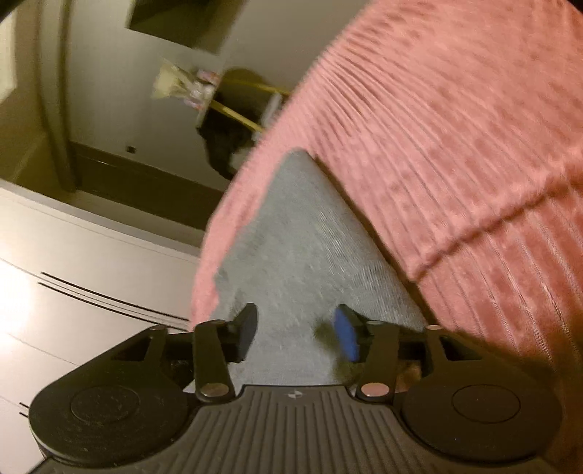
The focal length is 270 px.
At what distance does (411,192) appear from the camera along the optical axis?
17.4cm

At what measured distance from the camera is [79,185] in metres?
2.48

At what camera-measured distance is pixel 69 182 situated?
2388mm

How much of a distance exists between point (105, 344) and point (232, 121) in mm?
1614

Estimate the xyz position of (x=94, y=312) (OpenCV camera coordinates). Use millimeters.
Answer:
(-1110, 360, 1163)

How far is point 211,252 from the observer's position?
0.73m

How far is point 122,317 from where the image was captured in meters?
1.25

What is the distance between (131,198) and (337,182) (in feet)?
10.06

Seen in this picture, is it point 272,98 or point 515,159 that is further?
point 272,98

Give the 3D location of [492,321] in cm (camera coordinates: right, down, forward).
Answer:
(9.5, 3.6, 10.2)

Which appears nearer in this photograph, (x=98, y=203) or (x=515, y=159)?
(x=515, y=159)

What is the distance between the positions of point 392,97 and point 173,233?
304.6 cm

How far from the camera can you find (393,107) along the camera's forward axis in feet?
0.70

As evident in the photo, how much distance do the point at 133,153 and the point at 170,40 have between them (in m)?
1.37

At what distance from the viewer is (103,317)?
118.3 cm

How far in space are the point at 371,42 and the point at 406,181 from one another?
0.817 feet

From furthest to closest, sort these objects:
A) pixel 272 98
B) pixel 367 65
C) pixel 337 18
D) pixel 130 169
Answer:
pixel 130 169 > pixel 272 98 > pixel 337 18 > pixel 367 65

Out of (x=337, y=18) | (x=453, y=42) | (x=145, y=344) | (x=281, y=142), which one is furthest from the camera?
(x=337, y=18)

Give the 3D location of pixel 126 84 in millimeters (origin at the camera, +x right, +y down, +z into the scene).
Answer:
(-1328, -1280, 1533)

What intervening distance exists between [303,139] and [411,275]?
0.962 feet

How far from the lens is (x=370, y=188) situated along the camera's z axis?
21.4 cm

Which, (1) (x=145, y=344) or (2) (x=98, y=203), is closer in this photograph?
(1) (x=145, y=344)

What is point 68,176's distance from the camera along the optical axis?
2.32 meters
